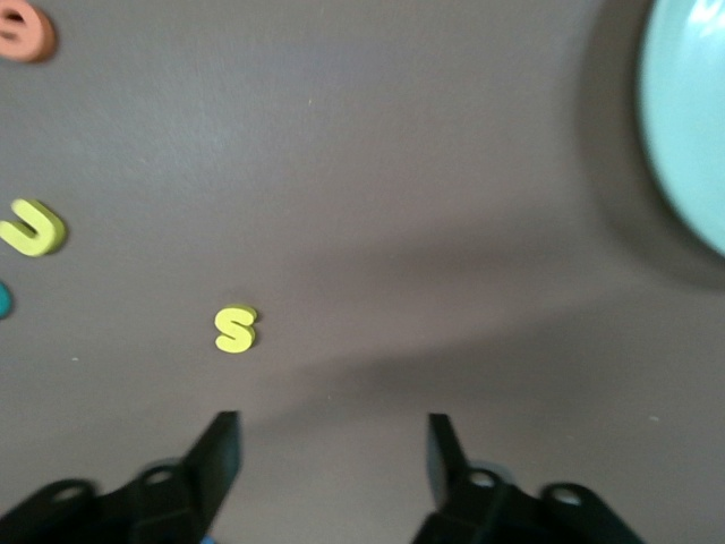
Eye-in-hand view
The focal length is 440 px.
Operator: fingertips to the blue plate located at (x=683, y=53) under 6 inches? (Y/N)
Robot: N.
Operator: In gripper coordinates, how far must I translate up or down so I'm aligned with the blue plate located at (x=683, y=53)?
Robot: Up 6.1 inches.
